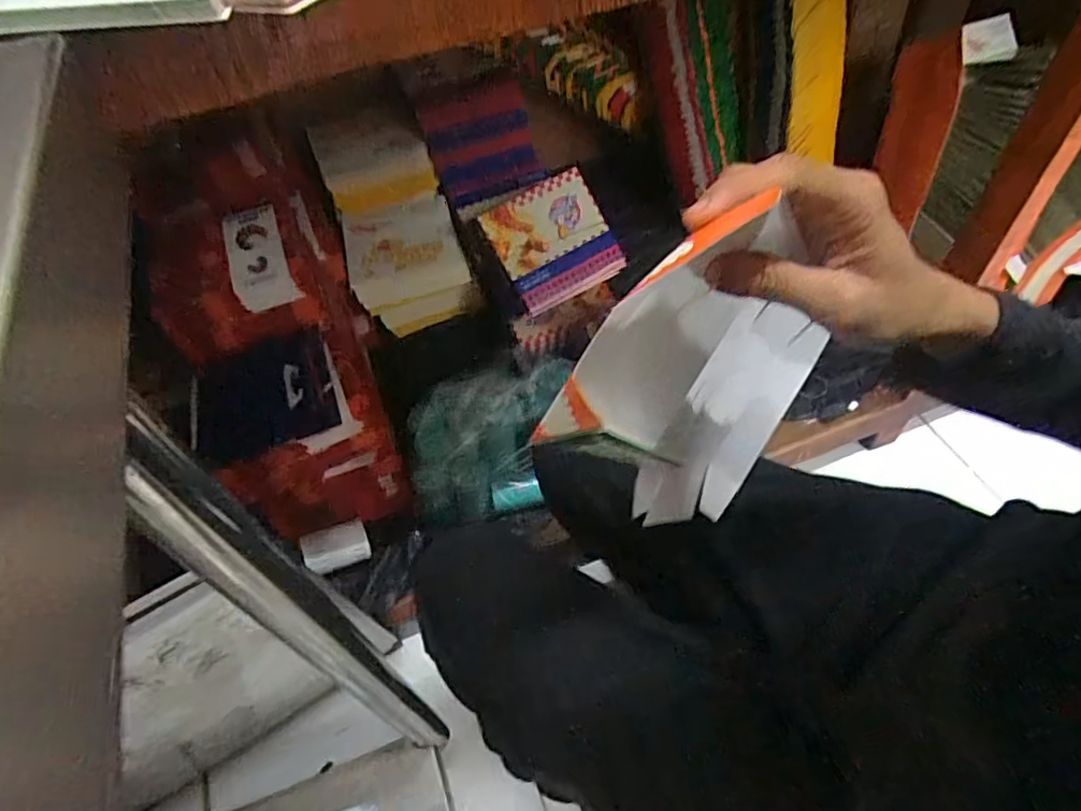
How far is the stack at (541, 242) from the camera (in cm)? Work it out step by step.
Endpoints: (486, 274), (603, 215)
Physical size ≈ 19.6 cm
Size in the image = √((603 − 486)² + (274 − 215)²) = 131 px
Focal length ≈ 630 px
Depth = focal length × physical size ÷ size in the image = 630 × 19.6 ÷ 131 = 94.3 cm
